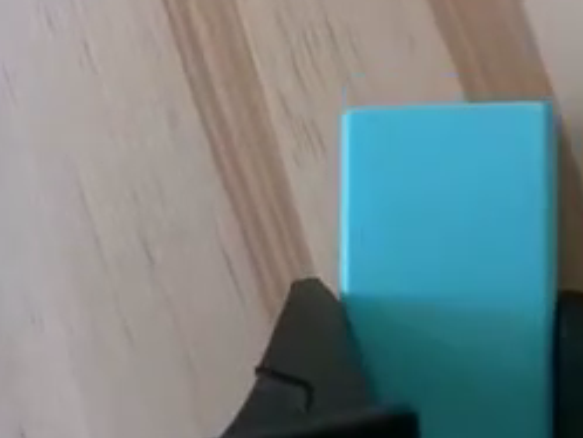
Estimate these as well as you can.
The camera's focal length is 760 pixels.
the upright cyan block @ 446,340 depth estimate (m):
0.094
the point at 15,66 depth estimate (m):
0.136
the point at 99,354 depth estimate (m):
0.130
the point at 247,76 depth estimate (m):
0.123
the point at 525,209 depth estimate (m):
0.092
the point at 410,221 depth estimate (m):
0.096
